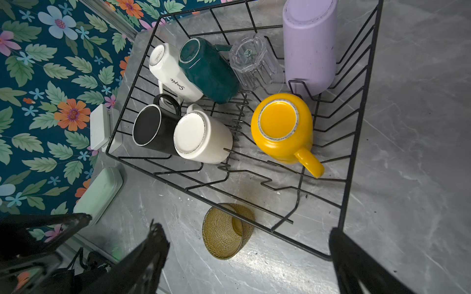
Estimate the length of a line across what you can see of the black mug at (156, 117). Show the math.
True size ≈ 11.4 cm
Edges: (155, 150), (157, 95)
Apparent size = √((157 − 155)² + (150 − 95)²) = 55 px
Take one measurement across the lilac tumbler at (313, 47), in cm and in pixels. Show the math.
True size ≈ 6.6 cm
Edges: (284, 47), (335, 47)
Apparent size = 335 − 284 = 51 px
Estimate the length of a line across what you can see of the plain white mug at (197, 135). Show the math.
True size ≈ 10.8 cm
Edges: (178, 123), (227, 156)
Apparent size = √((227 − 178)² + (156 − 123)²) = 59 px
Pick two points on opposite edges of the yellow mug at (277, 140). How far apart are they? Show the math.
True size ≈ 6.8 cm
Edges: (257, 145), (312, 132)
Apparent size = √((312 − 257)² + (145 − 132)²) = 57 px
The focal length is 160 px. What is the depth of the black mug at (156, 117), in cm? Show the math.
Distance = focal length × true size ÷ apparent size = 160 × 11.4 ÷ 55 = 33.2 cm
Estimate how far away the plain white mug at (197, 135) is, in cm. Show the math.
Distance = focal length × true size ÷ apparent size = 160 × 10.8 ÷ 59 = 29.3 cm
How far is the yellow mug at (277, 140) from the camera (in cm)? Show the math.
Distance = focal length × true size ÷ apparent size = 160 × 6.8 ÷ 57 = 19.1 cm
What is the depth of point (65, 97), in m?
0.561
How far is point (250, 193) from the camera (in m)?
0.327
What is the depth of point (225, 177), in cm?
35.9
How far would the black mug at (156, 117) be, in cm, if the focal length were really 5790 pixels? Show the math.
Distance = focal length × true size ÷ apparent size = 5790 × 11.4 ÷ 55 = 1200.1 cm
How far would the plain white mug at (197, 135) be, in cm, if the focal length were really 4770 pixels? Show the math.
Distance = focal length × true size ÷ apparent size = 4770 × 10.8 ÷ 59 = 873.2 cm
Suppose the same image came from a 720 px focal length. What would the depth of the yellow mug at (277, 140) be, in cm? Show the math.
Distance = focal length × true size ÷ apparent size = 720 × 6.8 ÷ 57 = 85.9 cm
